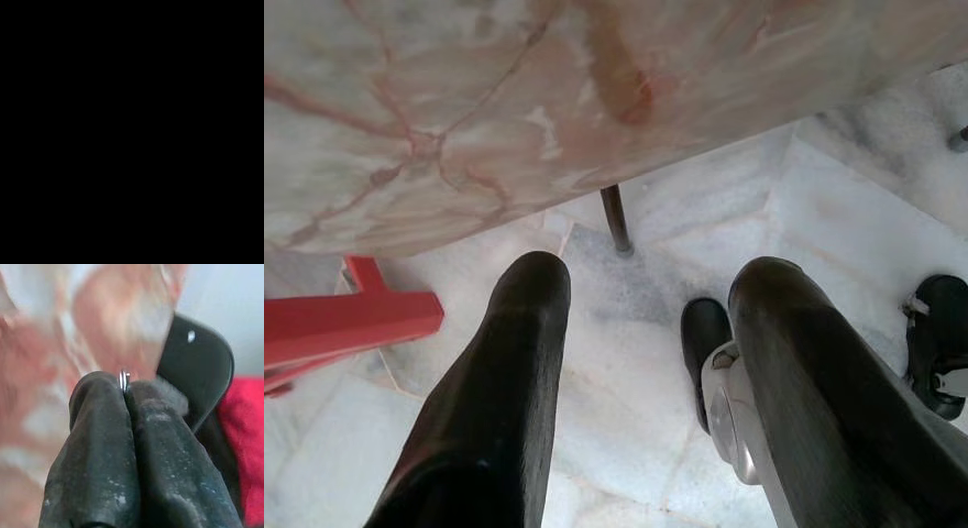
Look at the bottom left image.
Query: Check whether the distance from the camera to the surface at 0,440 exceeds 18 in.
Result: no
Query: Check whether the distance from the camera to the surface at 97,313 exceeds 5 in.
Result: yes
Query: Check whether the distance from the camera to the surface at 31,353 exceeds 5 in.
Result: yes
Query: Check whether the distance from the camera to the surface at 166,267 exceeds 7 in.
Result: yes
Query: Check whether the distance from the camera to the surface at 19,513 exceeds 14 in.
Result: no
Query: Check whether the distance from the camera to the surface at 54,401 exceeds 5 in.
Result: yes
